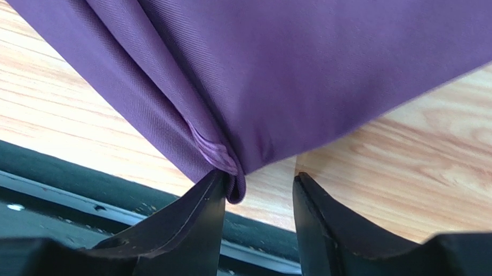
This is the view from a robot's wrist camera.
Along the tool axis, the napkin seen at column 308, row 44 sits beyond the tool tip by 2.0 centimeters.
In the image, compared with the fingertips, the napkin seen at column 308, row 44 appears higher.
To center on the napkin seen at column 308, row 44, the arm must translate right.
